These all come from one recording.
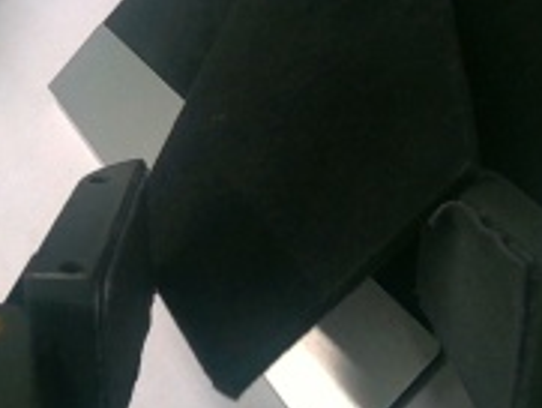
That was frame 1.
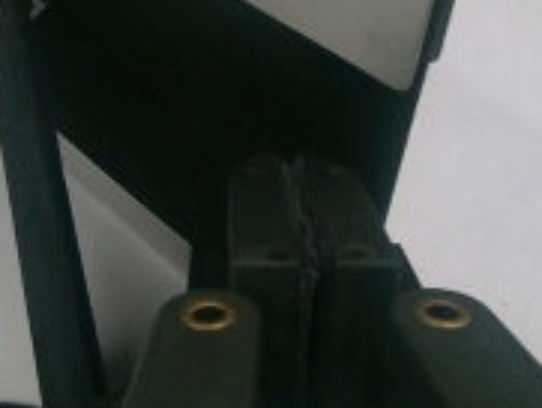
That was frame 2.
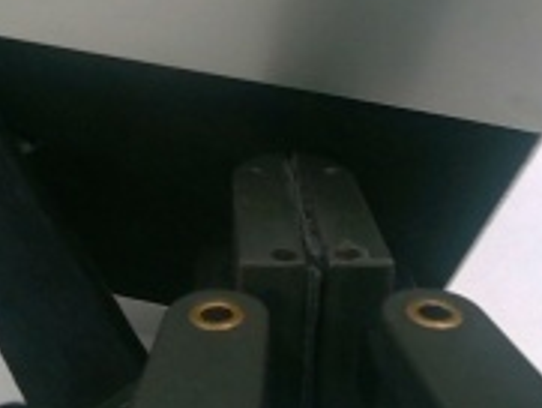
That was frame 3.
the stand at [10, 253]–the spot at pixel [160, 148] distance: 30 mm
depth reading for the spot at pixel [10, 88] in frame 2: 113 mm
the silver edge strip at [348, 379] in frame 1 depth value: 127 mm
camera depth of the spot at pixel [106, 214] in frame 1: 83 mm
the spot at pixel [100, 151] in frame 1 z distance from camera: 193 mm
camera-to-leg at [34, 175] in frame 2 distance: 102 mm
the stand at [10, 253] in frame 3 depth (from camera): 103 mm
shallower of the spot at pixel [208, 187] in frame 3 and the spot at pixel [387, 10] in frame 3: the spot at pixel [387, 10] in frame 3
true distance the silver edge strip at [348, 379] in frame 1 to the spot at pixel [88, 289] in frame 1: 72 mm
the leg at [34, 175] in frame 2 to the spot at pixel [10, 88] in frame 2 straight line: 21 mm
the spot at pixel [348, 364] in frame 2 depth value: 80 mm
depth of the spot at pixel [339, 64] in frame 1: 115 mm
